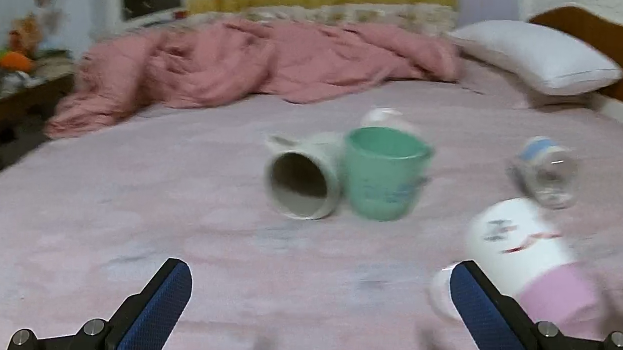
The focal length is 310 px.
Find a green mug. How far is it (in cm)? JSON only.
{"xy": [385, 160], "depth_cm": 30.0}
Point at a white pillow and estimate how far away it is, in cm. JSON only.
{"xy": [551, 61], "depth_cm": 61.9}
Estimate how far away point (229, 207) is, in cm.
35.9
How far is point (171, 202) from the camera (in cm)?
37.3
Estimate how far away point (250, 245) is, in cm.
29.2
